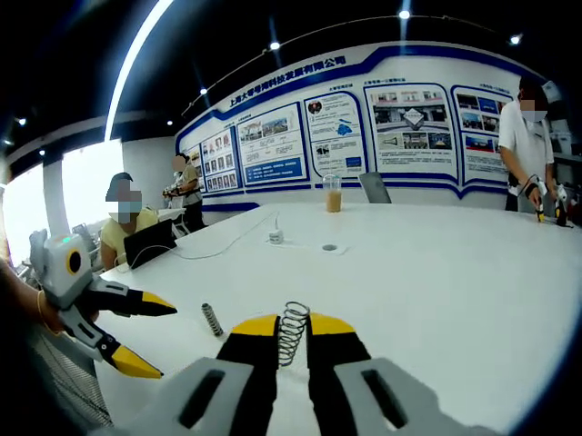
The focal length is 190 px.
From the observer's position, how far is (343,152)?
2.054m

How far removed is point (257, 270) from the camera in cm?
43.9

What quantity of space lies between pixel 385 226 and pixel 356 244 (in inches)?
7.23

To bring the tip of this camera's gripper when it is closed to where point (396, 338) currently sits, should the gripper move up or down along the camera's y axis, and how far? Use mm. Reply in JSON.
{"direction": "down", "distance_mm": 89}

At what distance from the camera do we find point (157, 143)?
354.9cm

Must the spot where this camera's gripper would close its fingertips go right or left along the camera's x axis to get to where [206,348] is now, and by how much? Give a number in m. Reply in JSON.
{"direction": "left", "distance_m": 0.130}

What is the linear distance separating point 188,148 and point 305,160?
117.62 inches

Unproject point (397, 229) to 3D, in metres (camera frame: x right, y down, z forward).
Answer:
(0.342, 0.015, 0.567)

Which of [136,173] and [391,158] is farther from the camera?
[136,173]

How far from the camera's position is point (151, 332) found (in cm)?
22.5

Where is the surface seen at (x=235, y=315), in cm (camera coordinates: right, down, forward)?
(-10.0, 15.3, 28.6)

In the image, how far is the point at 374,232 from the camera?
571 mm

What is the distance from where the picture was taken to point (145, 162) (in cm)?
334.9

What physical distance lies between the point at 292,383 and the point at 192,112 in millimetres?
4620

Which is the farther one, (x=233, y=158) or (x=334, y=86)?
(x=233, y=158)

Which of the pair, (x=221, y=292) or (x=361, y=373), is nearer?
(x=361, y=373)

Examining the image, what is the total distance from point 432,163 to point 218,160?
3.322 m

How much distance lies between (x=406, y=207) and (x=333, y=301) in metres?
0.751

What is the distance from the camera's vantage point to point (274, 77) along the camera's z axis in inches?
83.14

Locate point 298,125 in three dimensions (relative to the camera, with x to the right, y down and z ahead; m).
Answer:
(0.058, -1.265, 2.213)

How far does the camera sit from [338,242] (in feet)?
1.778

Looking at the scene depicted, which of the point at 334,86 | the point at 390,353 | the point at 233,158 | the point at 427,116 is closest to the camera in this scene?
the point at 390,353

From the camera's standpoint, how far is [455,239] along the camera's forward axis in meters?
0.414

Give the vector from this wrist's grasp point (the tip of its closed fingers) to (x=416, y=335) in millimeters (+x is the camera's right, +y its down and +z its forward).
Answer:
(159, 87, 60)

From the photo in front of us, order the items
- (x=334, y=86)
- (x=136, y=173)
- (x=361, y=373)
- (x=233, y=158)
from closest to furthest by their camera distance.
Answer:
(x=361, y=373) → (x=334, y=86) → (x=233, y=158) → (x=136, y=173)

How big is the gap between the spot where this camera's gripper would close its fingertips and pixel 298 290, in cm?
22.8

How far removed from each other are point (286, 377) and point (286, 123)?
8.541ft
